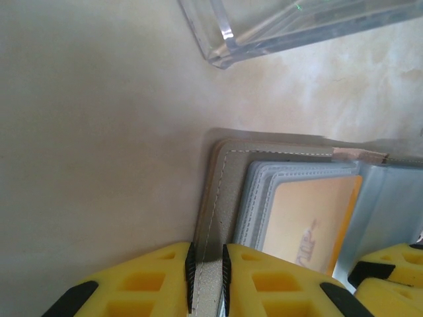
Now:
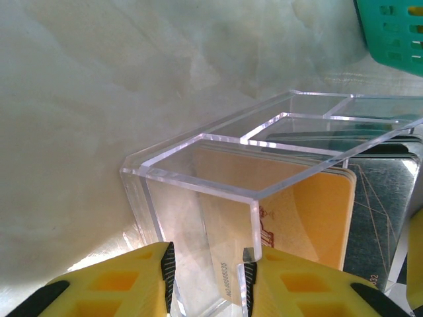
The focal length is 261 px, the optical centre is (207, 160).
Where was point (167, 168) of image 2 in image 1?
moved
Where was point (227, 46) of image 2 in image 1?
out of view
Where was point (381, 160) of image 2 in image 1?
moved
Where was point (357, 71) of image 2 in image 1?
out of view
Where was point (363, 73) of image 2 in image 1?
out of view
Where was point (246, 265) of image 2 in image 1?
on the gripper
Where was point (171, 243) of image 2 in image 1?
on the gripper
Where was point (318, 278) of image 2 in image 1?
on the gripper
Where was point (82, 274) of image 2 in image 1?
on the gripper
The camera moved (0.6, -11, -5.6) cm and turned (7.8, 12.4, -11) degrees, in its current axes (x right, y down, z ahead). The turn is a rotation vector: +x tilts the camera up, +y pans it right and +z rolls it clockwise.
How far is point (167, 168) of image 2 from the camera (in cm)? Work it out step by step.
Match in image 1: it moved, so can't triangulate
Depth by eye: about 8.9 cm
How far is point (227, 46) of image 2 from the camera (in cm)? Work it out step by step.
Match in image 1: out of view, so can't triangulate
Depth by eye: about 10.1 cm
